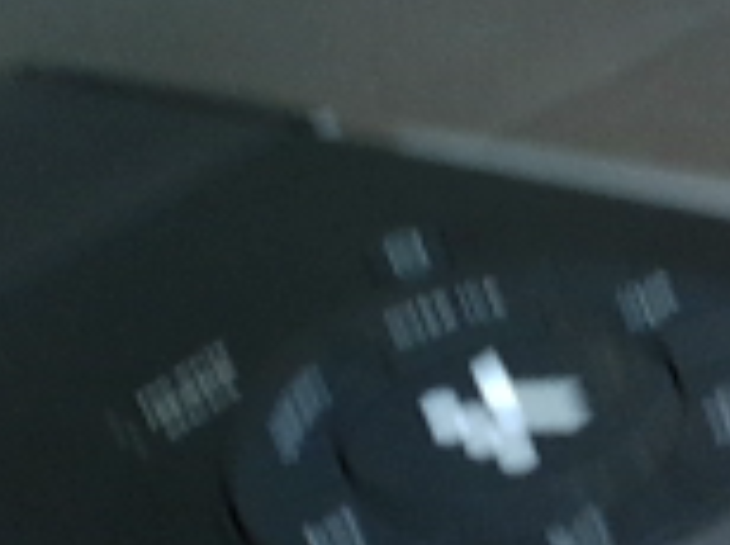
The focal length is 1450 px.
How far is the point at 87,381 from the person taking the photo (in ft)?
0.654

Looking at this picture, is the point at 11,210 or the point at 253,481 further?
the point at 11,210

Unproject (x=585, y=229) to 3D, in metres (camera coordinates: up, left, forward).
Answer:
(0.006, -0.031, 0.203)

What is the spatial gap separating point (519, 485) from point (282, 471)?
1.12 inches

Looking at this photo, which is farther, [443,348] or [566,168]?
[566,168]

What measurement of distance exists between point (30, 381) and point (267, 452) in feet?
0.161

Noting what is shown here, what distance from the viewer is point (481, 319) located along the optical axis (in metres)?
0.185

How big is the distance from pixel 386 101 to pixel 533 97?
0.075 m

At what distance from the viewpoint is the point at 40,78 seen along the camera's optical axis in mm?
345

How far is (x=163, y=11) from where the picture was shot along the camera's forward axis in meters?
0.481

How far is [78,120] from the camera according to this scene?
308 mm

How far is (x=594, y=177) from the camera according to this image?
0.219m

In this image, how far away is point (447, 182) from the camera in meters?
0.230

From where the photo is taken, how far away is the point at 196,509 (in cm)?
16.6

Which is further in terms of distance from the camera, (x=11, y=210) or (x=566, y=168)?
(x=11, y=210)

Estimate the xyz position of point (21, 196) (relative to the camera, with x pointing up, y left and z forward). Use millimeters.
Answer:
(14, 65, 272)

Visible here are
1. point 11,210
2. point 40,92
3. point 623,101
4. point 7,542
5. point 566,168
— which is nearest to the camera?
point 7,542

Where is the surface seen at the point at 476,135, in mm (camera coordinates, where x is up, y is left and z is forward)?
(54, -44, 566)

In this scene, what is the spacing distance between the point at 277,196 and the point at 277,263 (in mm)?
26

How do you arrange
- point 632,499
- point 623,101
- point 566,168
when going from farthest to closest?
point 623,101 > point 566,168 > point 632,499

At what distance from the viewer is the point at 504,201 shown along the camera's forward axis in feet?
0.715

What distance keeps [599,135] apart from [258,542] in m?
0.479

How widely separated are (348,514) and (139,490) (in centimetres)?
3.0
